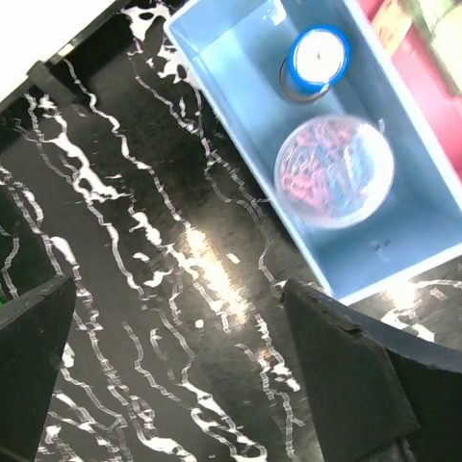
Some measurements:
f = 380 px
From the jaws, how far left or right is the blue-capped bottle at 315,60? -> My estimate is 62 millimeters to the right.
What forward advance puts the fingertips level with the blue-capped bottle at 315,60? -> It's 92 millimeters.
